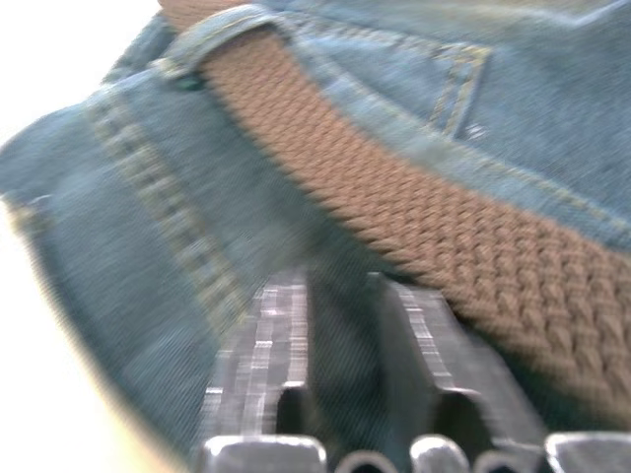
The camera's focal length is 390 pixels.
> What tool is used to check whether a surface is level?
A spirit level
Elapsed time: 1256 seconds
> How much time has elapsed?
1256 seconds
> Estimate, in the real 3D scene, the distance from the spot at (627, 304) to the belt at (444, 227).
approx. 1.6 in
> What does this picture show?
A close-up of blue denim clothing with a brown braided belt running through a loop, with dark gripper fingers at the bottom of the view.
> Which is nearest the camera out of the spot at (272, 62) and the belt at (444, 227)?
the belt at (444, 227)
